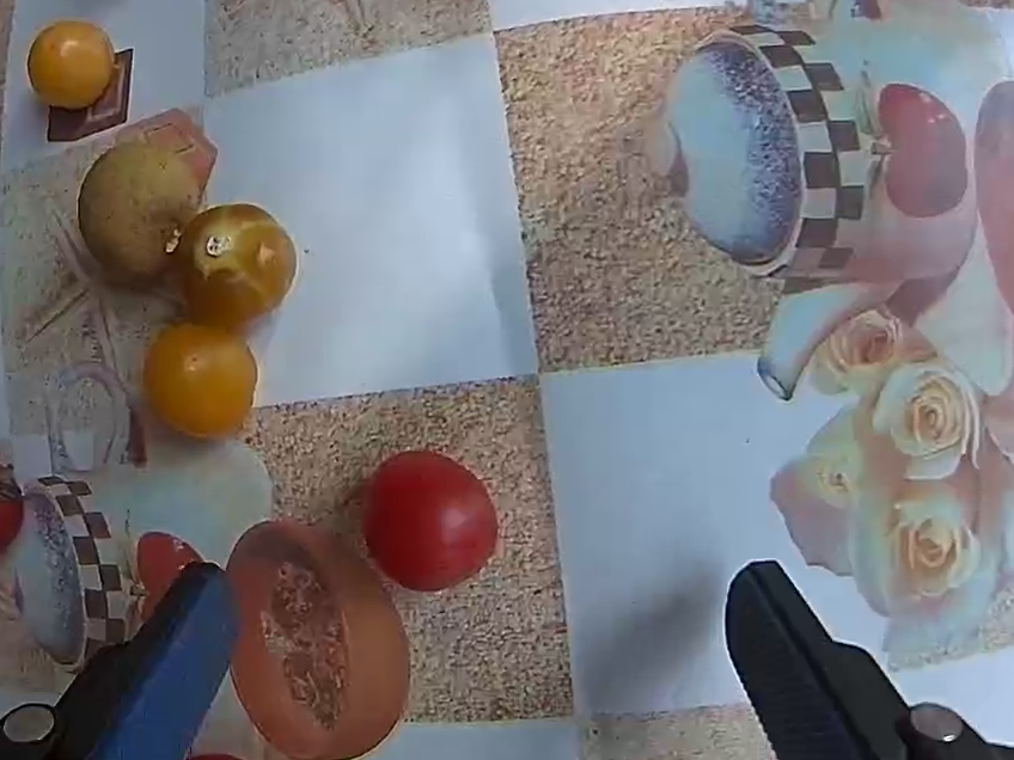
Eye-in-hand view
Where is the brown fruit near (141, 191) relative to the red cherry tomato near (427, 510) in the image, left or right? left
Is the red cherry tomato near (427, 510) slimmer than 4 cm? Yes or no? yes
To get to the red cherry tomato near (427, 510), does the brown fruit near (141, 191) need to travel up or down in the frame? down
